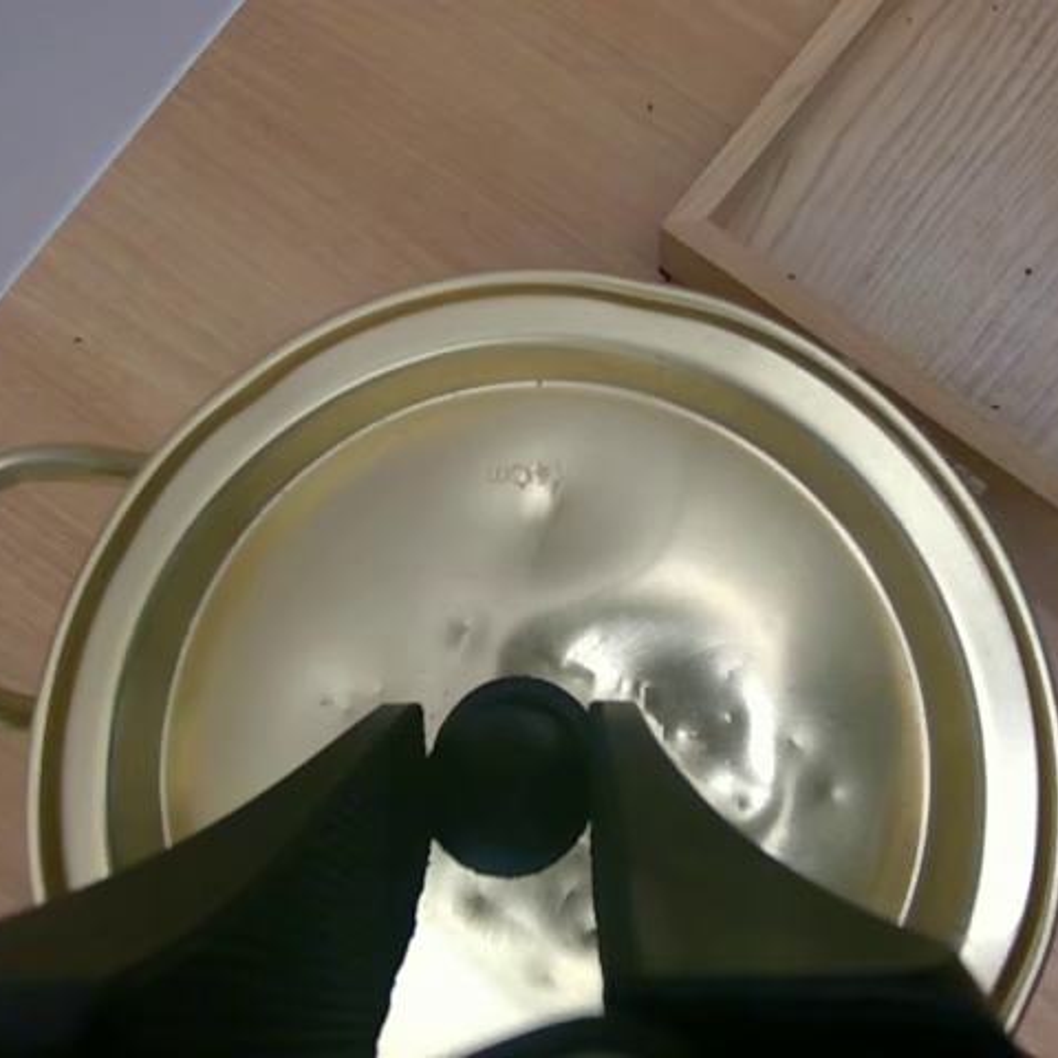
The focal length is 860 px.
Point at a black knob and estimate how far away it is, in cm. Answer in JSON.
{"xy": [510, 770], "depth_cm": 12.2}
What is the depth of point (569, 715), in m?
0.127
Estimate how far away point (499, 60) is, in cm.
23.8
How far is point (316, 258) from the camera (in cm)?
23.5
